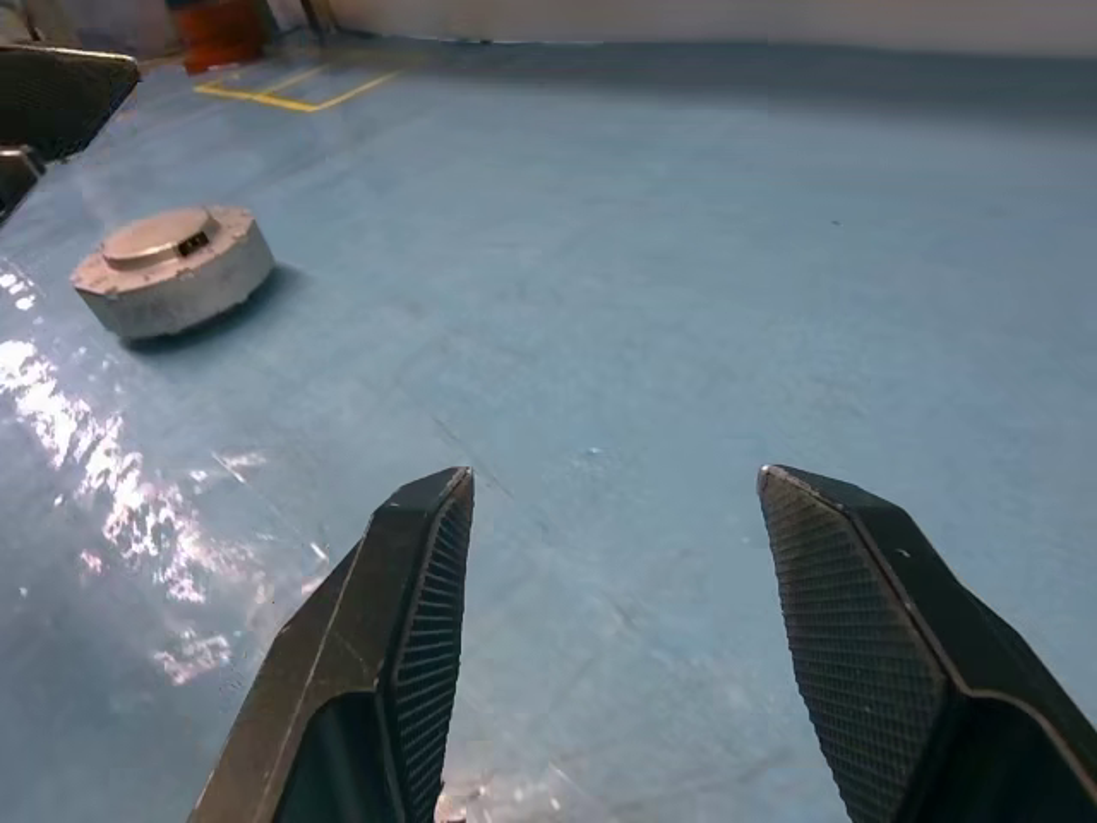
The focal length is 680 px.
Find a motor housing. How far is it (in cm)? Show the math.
Location: (173, 273)
Edge pixels: (91, 310), (257, 227)
Apparent size = √((257 − 91)² + (310 − 227)²) = 186 px
Physical size ≈ 9.8 cm
Distance = focal length × physical size / apparent size = 680 × 9.8 / 186 = 35.8 cm
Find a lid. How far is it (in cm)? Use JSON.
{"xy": [160, 239], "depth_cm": 36.6}
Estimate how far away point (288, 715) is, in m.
0.060
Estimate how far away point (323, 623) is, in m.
0.069
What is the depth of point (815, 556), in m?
0.085
